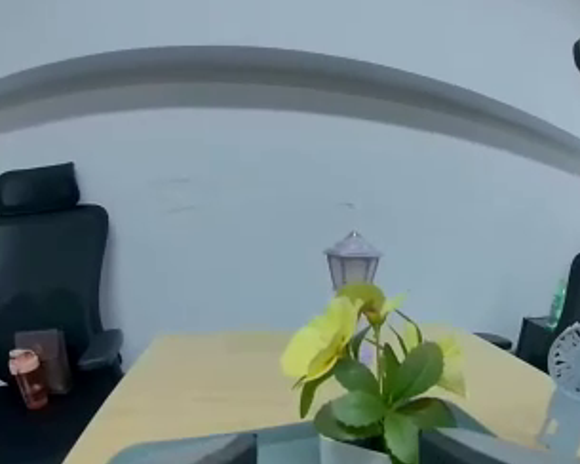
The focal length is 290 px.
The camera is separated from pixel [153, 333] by 1.063 m.
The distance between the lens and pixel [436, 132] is 1.158 m.
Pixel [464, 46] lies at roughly 1.023 m from the camera.
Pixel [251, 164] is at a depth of 1.071 m.
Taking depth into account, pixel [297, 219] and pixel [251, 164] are 0.263 m apart.
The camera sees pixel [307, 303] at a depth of 1.130 m.
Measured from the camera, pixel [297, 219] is 1.106 m away.
